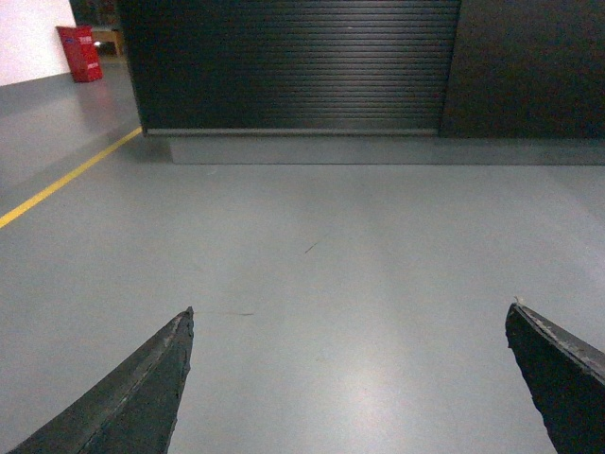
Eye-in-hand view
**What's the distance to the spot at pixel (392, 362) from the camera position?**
83.5 cm

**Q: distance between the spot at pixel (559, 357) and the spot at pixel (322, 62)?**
171.0 cm

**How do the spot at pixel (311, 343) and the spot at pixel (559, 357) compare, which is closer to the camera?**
the spot at pixel (559, 357)

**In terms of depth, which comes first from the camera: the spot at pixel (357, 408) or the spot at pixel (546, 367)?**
the spot at pixel (546, 367)

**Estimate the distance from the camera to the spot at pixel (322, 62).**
161.1 cm

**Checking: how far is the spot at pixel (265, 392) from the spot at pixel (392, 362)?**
28.4 cm

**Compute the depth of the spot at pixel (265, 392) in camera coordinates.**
77.1 cm

